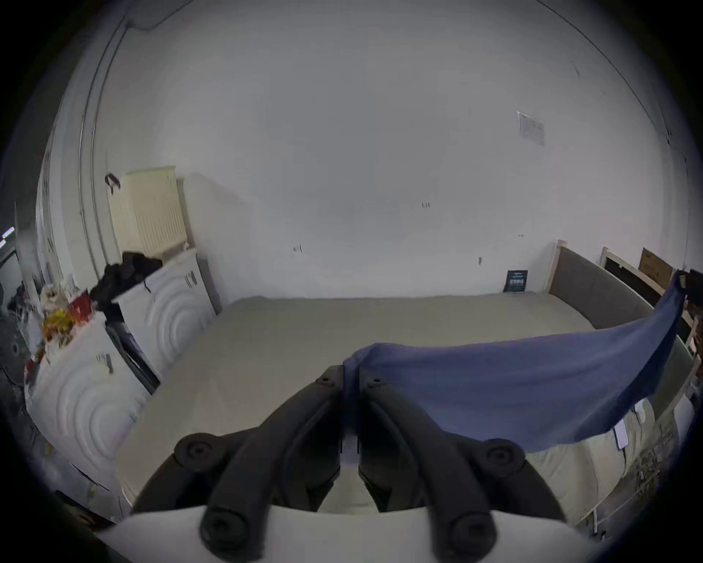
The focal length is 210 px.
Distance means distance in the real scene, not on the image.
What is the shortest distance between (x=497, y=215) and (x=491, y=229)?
8.3cm

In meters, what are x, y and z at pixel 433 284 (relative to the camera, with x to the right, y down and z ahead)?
(0.442, 0.011, 1.075)

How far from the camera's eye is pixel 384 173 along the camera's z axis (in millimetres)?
860

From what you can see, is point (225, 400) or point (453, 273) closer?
point (225, 400)

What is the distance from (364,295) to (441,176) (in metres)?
0.728

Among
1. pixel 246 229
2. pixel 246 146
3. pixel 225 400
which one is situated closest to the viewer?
pixel 225 400

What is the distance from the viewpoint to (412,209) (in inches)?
36.21

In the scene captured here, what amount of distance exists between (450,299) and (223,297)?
1.387 m

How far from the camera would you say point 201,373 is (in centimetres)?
60.6

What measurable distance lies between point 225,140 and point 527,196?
1660mm

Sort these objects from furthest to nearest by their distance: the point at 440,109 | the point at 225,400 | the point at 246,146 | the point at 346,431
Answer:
1. the point at 246,146
2. the point at 440,109
3. the point at 225,400
4. the point at 346,431

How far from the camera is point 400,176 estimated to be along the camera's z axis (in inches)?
33.85

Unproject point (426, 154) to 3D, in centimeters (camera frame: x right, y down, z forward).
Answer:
(34.1, -58.8, 80.4)

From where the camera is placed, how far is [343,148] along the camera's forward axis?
2.687 ft

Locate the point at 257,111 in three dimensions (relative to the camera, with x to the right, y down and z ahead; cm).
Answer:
(-47.2, -84.8, 73.1)

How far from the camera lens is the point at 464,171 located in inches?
32.07

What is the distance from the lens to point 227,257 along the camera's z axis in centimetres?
108.8

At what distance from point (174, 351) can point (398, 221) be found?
127.0 cm

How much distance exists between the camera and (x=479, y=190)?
0.845 meters

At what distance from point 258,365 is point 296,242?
625 millimetres

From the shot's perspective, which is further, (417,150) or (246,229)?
(246,229)

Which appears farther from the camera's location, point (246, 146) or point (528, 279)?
point (528, 279)

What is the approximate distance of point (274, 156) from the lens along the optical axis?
0.842 metres
